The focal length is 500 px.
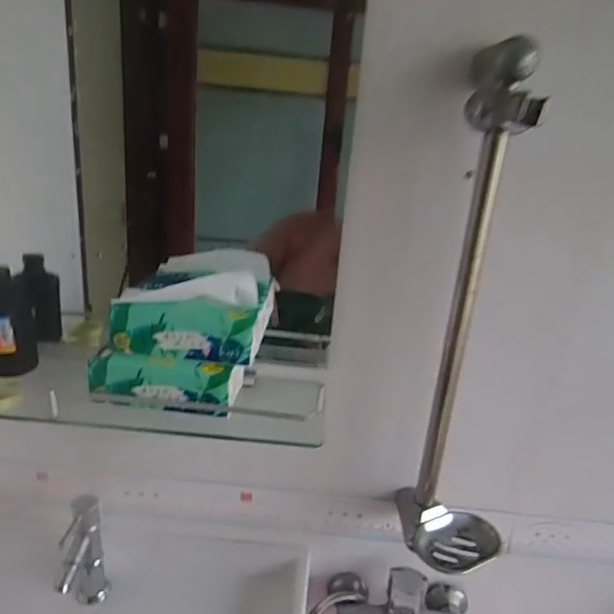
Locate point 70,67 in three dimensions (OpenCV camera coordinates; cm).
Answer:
(-49.2, -49.8, 103.3)

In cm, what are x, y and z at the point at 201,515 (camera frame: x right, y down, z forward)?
(-15.5, 30.5, 72.8)

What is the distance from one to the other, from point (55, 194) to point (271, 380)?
2.210ft

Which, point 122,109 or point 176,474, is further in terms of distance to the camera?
point 122,109

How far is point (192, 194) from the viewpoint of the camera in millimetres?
1751

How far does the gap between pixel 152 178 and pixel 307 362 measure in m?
1.227

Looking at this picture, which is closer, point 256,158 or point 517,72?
point 517,72

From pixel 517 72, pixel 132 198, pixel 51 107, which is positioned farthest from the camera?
pixel 132 198

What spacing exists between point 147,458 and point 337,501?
28.9 cm

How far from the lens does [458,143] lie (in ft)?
1.777

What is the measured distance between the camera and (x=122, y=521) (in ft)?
2.371

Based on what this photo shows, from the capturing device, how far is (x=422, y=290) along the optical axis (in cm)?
57.0

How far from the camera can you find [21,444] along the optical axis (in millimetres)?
742

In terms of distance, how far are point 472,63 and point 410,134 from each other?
9.8 centimetres

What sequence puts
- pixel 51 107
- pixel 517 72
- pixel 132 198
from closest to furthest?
1. pixel 517 72
2. pixel 51 107
3. pixel 132 198

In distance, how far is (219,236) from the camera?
191.2 centimetres

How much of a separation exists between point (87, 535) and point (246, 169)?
4.550ft

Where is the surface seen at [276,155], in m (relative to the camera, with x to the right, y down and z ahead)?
(-0.106, -0.529, 1.740)

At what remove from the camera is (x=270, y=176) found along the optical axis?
1.778 m

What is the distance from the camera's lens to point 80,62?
1584mm

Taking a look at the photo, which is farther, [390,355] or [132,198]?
[132,198]

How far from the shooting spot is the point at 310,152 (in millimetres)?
1689

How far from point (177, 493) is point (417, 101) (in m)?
0.621
